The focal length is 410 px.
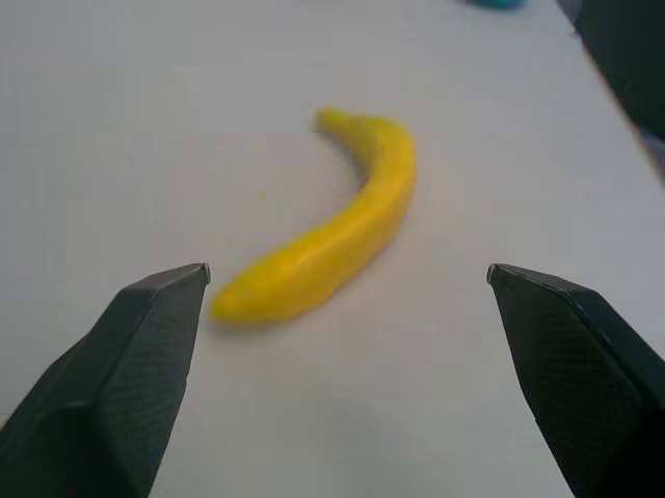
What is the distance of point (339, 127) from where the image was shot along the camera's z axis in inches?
9.73

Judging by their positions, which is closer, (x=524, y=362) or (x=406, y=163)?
(x=524, y=362)

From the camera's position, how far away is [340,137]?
24.9 cm

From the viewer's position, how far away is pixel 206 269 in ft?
0.339

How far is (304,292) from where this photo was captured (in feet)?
0.538

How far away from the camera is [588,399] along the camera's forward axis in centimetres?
6.4

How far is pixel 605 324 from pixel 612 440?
1.7 cm

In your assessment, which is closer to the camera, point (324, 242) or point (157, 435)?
point (157, 435)

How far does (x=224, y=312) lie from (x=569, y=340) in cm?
11.6

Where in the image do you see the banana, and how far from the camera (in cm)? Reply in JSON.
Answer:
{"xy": [333, 224], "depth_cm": 17.2}

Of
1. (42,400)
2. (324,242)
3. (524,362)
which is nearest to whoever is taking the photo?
(42,400)

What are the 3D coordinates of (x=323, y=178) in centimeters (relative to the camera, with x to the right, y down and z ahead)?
(-0.2, -4.0, 23.3)

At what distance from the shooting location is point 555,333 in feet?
0.239

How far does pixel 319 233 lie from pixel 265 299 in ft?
0.115

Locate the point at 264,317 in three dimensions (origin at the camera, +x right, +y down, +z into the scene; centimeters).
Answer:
(-2.4, 2.7, 15.9)

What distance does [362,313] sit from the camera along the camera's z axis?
0.574 feet

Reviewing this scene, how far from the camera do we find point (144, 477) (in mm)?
66

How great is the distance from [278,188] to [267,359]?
0.102 m
